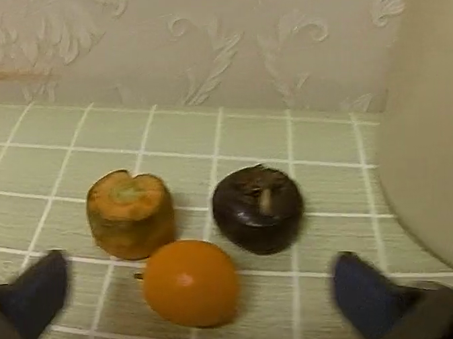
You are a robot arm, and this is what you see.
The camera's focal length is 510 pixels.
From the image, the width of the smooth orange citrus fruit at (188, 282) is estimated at 3.3 centimeters.
